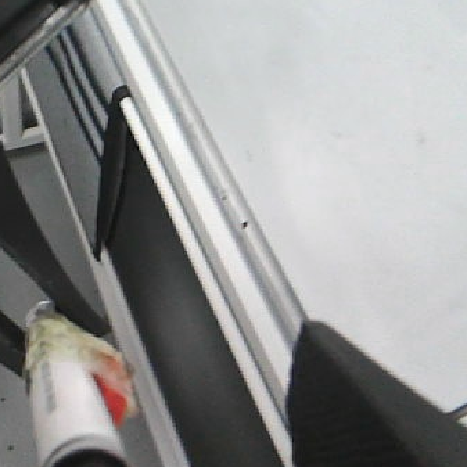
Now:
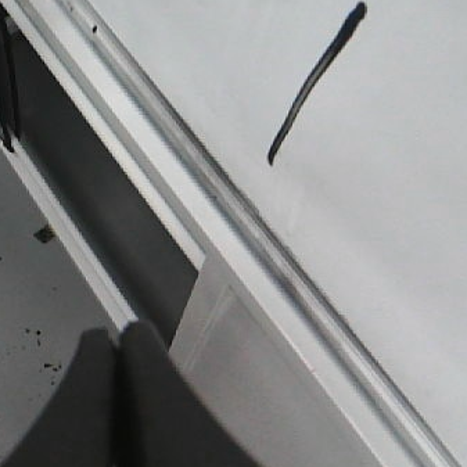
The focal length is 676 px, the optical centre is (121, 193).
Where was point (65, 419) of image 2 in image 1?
on the gripper
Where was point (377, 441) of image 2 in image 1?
out of view
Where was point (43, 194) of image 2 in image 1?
[122, 313]
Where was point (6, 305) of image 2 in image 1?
hidden
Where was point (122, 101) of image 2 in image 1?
[254, 294]
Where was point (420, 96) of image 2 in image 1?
out of view
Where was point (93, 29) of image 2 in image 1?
[245, 226]
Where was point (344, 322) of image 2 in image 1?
out of view
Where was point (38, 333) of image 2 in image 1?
hidden
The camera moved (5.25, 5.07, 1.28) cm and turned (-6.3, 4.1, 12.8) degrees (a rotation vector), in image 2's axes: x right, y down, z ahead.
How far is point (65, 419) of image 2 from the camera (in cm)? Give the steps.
Same point in image 1: it moves with the camera, so can't triangulate
Depth ≈ 8.2 cm
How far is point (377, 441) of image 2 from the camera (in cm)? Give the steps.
Same point in image 1: out of view, so can't triangulate
Depth ≈ 29.8 cm
